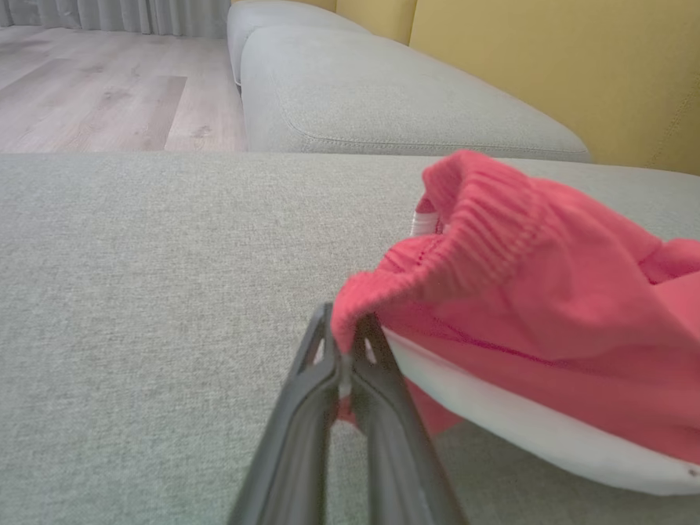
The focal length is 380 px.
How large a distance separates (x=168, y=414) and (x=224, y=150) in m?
1.298

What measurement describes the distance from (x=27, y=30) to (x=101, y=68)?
1.333 m

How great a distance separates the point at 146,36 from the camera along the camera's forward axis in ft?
9.417

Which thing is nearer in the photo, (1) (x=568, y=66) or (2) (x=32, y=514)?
(2) (x=32, y=514)

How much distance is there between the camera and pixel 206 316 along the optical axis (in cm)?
16.7

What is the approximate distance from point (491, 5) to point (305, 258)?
112.5 centimetres

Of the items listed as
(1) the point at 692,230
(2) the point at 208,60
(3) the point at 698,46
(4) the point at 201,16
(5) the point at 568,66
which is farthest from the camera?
(4) the point at 201,16

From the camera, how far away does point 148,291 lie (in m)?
0.175

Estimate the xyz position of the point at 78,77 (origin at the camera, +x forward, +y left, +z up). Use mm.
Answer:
(1800, 1287, 883)

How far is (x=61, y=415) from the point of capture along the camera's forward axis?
0.124 m

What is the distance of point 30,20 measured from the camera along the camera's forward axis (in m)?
2.733

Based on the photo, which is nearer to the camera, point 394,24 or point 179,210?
point 179,210

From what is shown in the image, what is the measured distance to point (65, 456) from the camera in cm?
11.4

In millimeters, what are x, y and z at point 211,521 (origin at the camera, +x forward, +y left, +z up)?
(107, 41, -77)

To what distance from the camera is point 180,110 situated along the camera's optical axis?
156.1cm

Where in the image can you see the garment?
[570, 354]

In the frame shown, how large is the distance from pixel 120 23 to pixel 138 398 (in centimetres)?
373.6

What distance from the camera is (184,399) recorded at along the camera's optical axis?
13.5 cm
